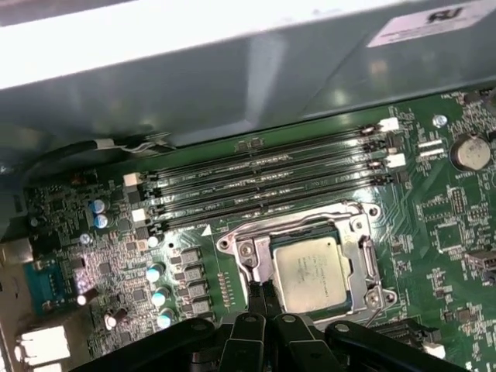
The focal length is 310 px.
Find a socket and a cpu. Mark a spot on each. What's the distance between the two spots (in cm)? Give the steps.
Socket: at (364, 248), depth: about 18.8 cm
Cpu: at (311, 271), depth: about 18.6 cm
Gap in the image plane: about 3.6 cm
Depth gap = 18.8 - 18.6 = 0.2 cm
Distance = sqrt(gap in the image plane^2 + depth gap^2) = sqrt(3.6^2 + 0.2^2) = 3.6 cm
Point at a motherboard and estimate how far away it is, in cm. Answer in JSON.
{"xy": [449, 225], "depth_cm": 19.5}
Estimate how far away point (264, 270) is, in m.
0.19
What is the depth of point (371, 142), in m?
0.18
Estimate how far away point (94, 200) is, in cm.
19.1
